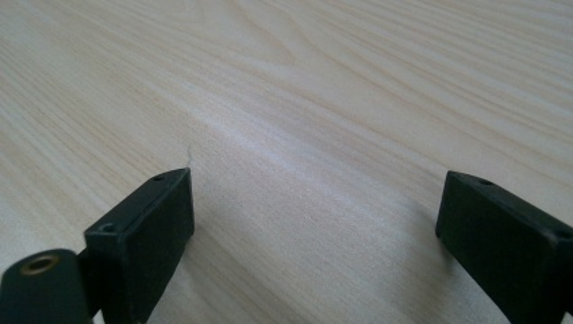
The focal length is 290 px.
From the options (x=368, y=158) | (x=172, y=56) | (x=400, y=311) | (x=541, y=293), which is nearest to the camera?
(x=541, y=293)

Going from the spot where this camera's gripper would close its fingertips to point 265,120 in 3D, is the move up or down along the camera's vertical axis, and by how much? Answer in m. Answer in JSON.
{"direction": "up", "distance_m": 0.026}

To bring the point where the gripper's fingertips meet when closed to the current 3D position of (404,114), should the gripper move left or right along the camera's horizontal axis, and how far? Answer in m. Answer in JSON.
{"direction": "right", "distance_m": 0.042}

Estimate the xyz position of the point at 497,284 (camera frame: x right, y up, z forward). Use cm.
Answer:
(4.8, -2.8, 6.6)

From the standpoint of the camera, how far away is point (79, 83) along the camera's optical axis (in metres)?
0.13

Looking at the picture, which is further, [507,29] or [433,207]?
[507,29]

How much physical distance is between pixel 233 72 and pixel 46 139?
82mm

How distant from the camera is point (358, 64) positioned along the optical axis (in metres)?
0.14

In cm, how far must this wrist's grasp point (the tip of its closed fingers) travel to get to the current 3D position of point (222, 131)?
4.1

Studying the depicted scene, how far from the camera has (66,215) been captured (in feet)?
0.34

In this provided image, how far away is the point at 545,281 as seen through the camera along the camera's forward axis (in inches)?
2.19

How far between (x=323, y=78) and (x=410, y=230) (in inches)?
2.92

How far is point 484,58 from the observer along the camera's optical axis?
0.14m

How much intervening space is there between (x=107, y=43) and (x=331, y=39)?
112 mm

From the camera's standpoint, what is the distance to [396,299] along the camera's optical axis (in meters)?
0.09

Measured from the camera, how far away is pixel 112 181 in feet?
0.36

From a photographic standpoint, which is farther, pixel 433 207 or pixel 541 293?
pixel 433 207

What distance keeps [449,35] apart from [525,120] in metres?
0.06

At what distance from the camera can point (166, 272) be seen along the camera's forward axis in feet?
0.24

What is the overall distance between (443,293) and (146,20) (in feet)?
0.59

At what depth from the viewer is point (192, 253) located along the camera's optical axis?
0.10 m

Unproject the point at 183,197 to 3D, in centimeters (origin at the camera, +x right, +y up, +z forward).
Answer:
(-2.9, -1.0, 8.2)

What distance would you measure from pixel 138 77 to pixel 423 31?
141 mm

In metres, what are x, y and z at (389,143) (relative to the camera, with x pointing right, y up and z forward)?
(0.042, 0.008, 0.117)

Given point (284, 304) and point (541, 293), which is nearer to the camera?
point (541, 293)

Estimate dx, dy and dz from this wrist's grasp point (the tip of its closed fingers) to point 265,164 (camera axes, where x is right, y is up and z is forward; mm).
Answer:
(-17, 8, 1)

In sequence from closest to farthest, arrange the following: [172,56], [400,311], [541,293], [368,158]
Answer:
[541,293] → [400,311] → [368,158] → [172,56]
